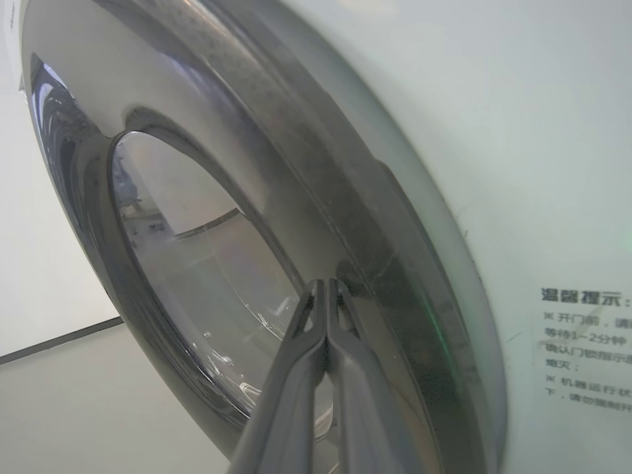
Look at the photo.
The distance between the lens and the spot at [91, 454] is 72.8 centimetres.
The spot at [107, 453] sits 71.6 centimetres from the camera.
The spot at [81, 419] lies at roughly 85.9 centimetres from the camera.
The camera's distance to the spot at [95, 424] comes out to 82.2 centimetres.
